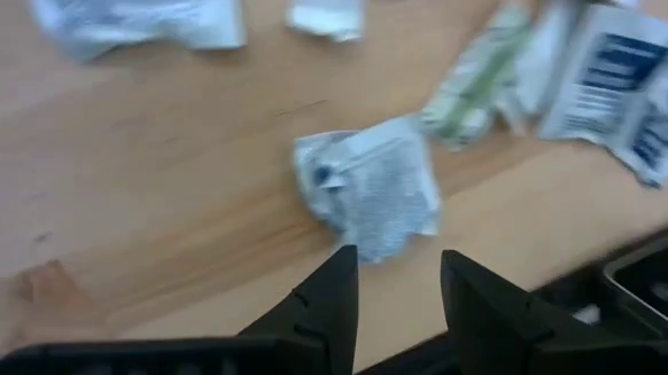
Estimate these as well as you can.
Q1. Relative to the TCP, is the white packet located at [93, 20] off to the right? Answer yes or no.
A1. No

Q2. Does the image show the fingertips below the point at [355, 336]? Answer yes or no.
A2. No.

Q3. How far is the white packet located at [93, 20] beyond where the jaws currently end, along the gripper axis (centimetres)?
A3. Around 1.3cm to go.

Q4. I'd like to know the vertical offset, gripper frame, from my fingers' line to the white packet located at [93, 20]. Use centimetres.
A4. It's 6.7cm up.

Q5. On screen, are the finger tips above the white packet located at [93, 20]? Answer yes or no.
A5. No.

